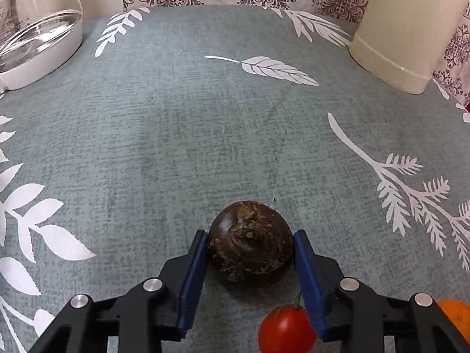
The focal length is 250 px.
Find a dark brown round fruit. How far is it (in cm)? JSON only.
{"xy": [251, 234], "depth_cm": 10.9}
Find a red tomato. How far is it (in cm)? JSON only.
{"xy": [287, 335], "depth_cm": 8.7}
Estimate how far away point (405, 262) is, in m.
0.13
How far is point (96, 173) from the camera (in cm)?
14.2
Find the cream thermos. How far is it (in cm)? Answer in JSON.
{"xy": [412, 3], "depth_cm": 19.1}
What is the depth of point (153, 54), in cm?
22.9
